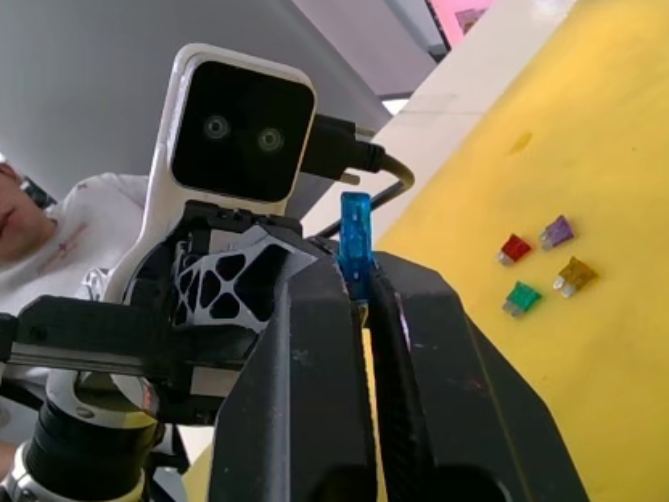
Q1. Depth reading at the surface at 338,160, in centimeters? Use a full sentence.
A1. The camera's distance to the surface at 338,160 comes out to 22.5 cm.

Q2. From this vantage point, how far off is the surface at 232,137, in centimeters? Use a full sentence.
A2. The range from the camera to the surface at 232,137 is 19.7 cm.

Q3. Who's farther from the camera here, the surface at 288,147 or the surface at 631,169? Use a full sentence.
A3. Of the surface at 288,147 and the surface at 631,169, the more distant from the viewpoint is the surface at 631,169.

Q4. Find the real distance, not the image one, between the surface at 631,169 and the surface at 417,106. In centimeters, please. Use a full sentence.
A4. The straight-line distance between the surface at 631,169 and the surface at 417,106 is 38.2 cm.

